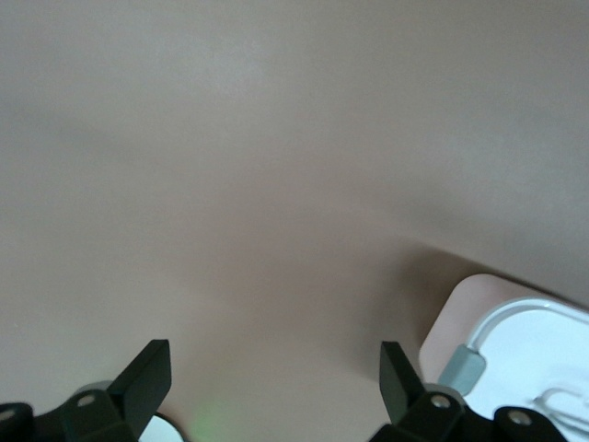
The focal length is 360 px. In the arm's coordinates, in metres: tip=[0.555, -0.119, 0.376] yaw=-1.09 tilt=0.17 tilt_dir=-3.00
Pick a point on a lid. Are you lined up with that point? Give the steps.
Lid: pixel (525, 356)
Where the gripper would land: (304, 204)
Error right in the image ≈ 0.257 m
Error up in the image ≈ -0.151 m
Image right, in the arm's axes = (cos(yaw), sin(yaw)) = (cos(-1.09), sin(-1.09)) = (0.462, -0.887)
Image up, in the arm's axes = (-sin(yaw), cos(yaw)) = (0.887, 0.462)
Move = error right × image right + error up × image up = 0.257 × (0.462, -0.887) + (-0.151) × (0.887, 0.462) = (-0.015, -0.298) m
New position = tip + move = (0.555, -0.119) + (-0.015, -0.298) = (0.540, -0.417) m
Distance to move = √((-0.015)² + (-0.298)²) = 0.298 m
Lined up (within 0.02 m)? 0.298 ≥ 0.02, so no
